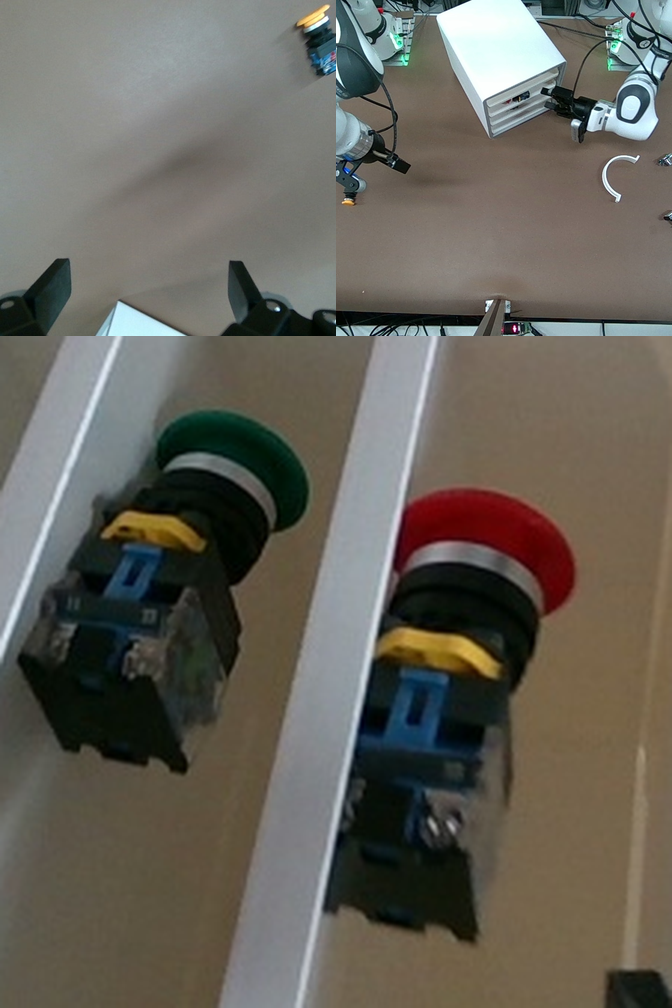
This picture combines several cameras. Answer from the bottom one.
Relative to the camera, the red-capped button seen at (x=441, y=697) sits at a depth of 7 in.
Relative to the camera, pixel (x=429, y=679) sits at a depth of 7 in.
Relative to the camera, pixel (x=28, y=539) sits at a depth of 9 in.
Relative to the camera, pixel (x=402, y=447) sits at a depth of 8 in.
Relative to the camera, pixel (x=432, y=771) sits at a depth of 7 in.
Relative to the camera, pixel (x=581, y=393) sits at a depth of 9 in.
